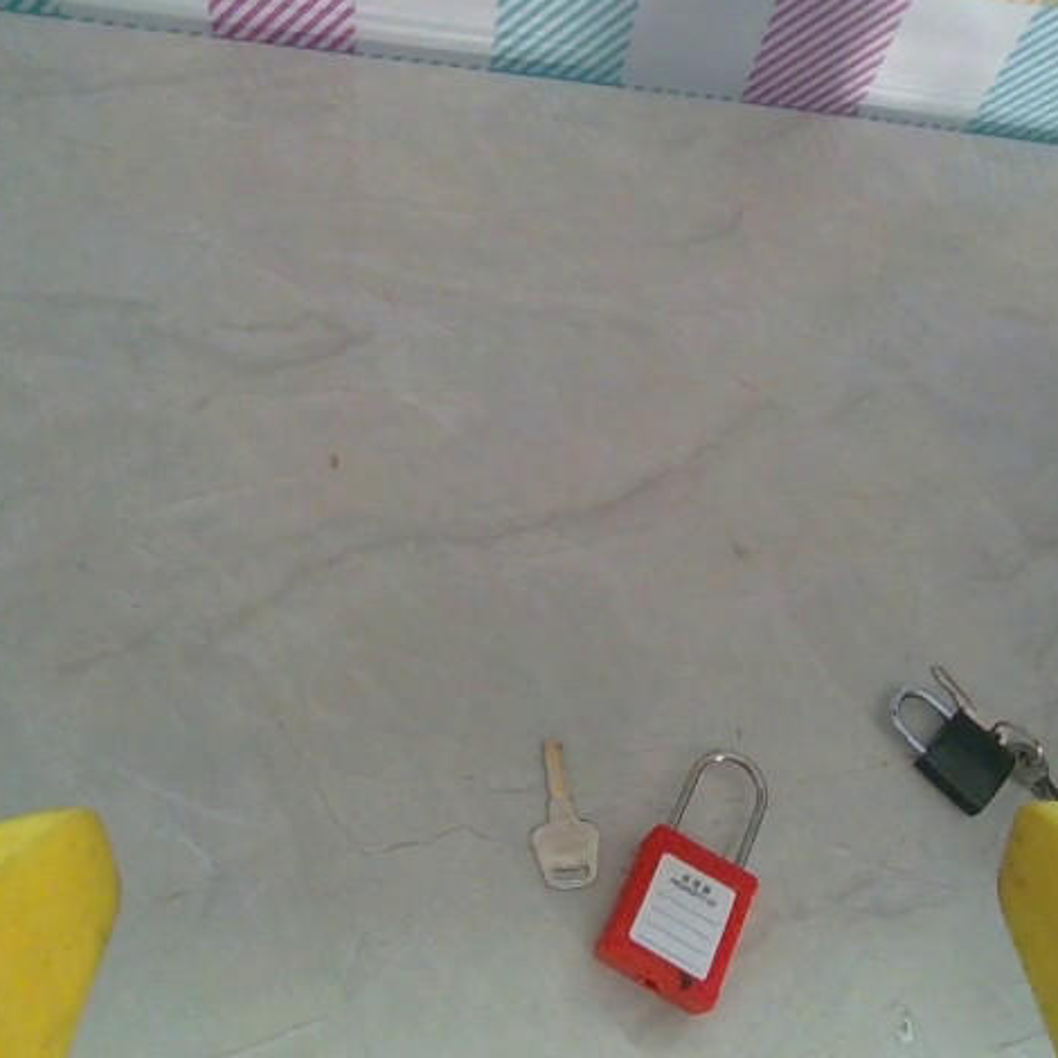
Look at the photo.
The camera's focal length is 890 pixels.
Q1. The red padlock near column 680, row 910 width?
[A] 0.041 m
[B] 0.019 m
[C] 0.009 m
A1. A

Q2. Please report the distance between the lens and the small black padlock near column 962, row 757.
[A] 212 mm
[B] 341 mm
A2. B

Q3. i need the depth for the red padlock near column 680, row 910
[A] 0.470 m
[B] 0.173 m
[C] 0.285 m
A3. C

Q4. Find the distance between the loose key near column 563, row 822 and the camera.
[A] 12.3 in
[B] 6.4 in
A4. A

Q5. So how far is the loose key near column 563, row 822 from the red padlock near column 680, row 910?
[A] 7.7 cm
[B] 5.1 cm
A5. B

